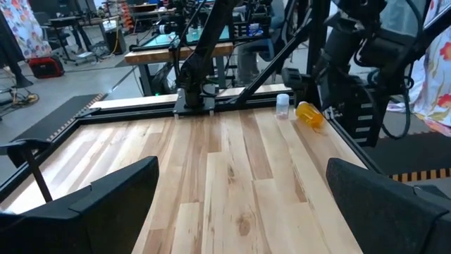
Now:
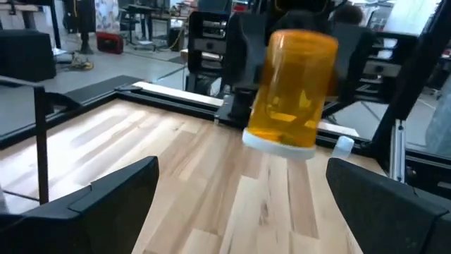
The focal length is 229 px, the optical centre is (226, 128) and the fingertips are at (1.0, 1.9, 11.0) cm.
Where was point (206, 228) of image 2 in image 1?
[190, 200]
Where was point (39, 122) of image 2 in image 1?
[31, 161]
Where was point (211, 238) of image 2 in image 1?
[195, 205]
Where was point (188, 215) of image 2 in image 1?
[174, 196]
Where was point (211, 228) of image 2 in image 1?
[193, 199]
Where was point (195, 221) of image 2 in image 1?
[180, 198]
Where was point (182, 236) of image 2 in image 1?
[174, 212]
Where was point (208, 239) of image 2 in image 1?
[193, 207]
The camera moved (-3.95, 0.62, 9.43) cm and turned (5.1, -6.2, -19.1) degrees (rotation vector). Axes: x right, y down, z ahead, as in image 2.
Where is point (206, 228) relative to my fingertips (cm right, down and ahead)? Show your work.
In image 1: (190, 200)
Lens distortion: small
With the camera's turn undone = (190, 200) rotated by (-5.1, 6.2, 19.1) degrees = (189, 209)
Shift in y = 209 − 228 = -19 px
Pixels from centre = 209 − 128 = 81 px
Depth = (focal length × move down − pixels from centre × move ahead) / shift = (229 × 0.62 − 81 × 9.43) / (-19) = (141.98 − 763.83) / (-19) = -621.85 / (-19) = 32.7 cm
Right of the camera = (x − centre x) × depth / focal length = (206 − 226) × 32.7 / 229 = -2.9 cm
Down from the camera = (y − centre y) × depth / focal length = (228 − 128) × 32.7 / 229 = 14.3 cm
From the fingertips = (right, down, depth) − fingertips = (-2.9, 14.3, 32.7) − (1.0, 1.9, 11.0) = (-3.9, 12.4, 21.7) cm
Between the fingers? no
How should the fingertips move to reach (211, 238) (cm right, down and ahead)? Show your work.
In image 1: (195, 205)
Lens distortion: small
With the camera's turn undone = (195, 205) rotated by (-5.1, 6.2, 19.1) degrees = (192, 216)
Shift in y = 216 − 238 = -22 px
Pixels from centre = 216 − 128 = 88 px
Depth = (focal length × move down − pixels from centre × move ahead) / shift = (229 × 0.62 − 88 × 9.43) / (-22) = (141.98 − 829.84) / (-22) = -687.86 / (-22) = 31.3 cm
Right of the camera ≈ -2.2 cm
Down from the camera ≈ 15.0 cm
From the fingertips = (right, down, depth) − fingertips = (-2.2, 15.0, 31.3) − (1.0, 1.9, 11.0) = (-3.2, 13.1, 20.3) cm
Between the fingers? no
